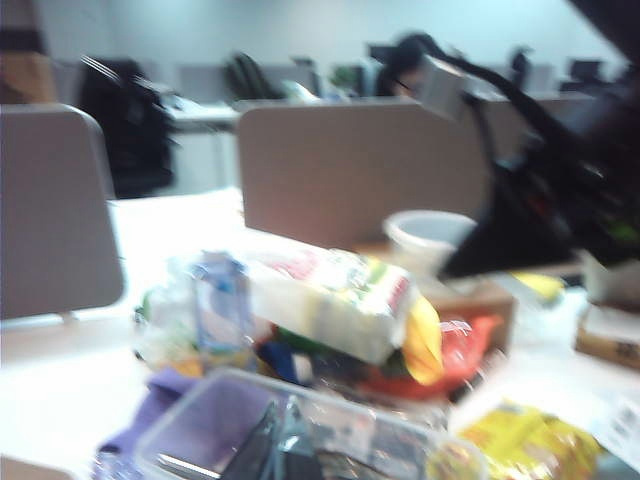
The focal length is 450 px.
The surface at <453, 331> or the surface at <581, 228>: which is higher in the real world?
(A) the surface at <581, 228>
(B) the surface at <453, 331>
A
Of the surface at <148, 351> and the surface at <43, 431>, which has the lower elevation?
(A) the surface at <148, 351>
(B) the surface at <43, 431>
B
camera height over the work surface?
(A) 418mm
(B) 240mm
A
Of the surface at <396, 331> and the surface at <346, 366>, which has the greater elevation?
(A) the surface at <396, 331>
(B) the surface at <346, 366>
A
